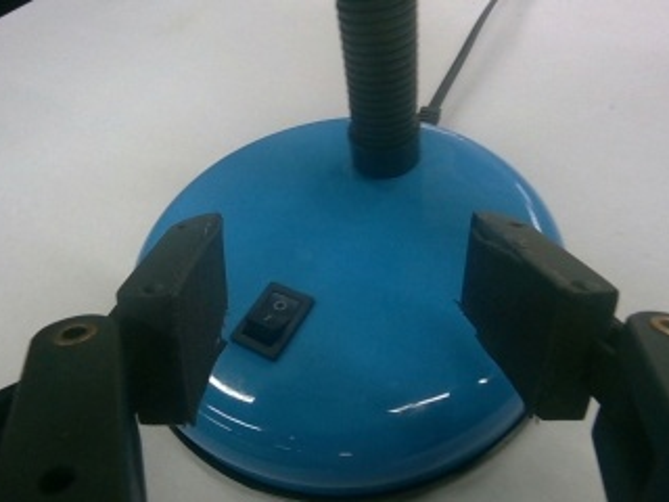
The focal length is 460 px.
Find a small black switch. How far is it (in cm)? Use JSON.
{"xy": [268, 327], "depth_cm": 12.2}
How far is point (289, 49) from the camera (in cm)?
28.0
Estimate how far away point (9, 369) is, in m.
0.16
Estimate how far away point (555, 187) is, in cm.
17.5
